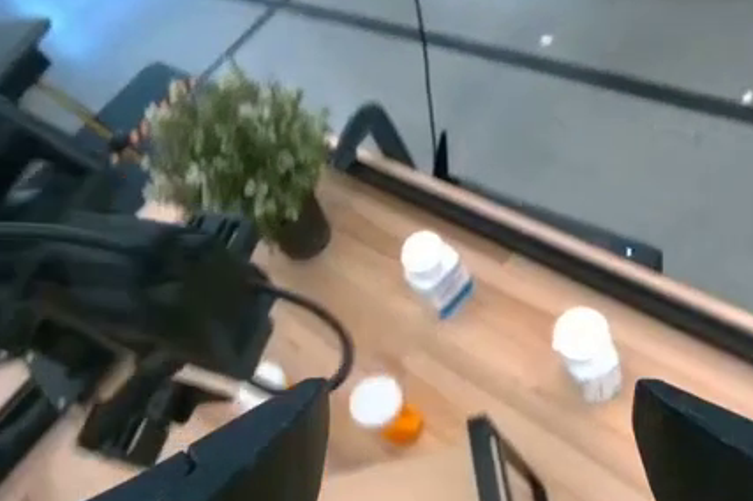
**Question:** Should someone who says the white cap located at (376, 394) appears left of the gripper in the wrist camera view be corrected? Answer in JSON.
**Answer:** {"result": "no"}

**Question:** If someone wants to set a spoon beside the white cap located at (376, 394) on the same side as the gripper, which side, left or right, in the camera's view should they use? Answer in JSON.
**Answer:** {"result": "right"}

